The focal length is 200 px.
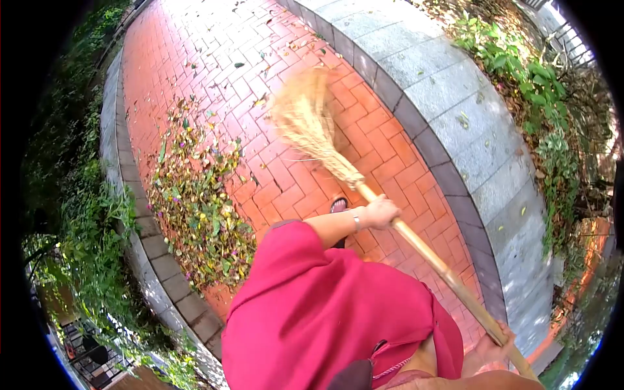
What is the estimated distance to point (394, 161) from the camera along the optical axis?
1.10 m

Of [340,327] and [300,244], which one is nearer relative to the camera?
[340,327]

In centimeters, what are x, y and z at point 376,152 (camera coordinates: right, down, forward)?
(29.8, -30.5, 110.9)

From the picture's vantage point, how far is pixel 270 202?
3.897 ft

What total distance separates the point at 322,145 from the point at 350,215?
0.39m

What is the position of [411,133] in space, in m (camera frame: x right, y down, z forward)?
(0.502, -0.418, 1.038)

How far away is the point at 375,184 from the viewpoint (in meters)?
1.12

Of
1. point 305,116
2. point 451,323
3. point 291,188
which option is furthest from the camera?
point 291,188

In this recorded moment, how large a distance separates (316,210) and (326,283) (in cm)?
97.2

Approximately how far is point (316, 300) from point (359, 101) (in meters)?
1.18

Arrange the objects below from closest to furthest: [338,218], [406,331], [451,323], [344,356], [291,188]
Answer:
[344,356]
[406,331]
[451,323]
[338,218]
[291,188]

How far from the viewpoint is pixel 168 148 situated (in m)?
1.25

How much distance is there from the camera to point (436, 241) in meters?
1.16

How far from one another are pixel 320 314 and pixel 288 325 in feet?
0.10

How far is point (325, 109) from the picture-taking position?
92.3cm

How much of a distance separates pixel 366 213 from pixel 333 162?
265 millimetres

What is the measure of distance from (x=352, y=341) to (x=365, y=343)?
0.047 ft

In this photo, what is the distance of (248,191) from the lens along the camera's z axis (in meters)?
1.20

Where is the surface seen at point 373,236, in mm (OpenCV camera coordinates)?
(287, 186, 1170)

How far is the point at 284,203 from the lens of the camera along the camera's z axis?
117.2 cm

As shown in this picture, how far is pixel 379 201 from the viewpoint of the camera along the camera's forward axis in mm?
500

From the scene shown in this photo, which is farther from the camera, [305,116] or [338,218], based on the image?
[305,116]

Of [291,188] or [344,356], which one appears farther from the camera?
[291,188]
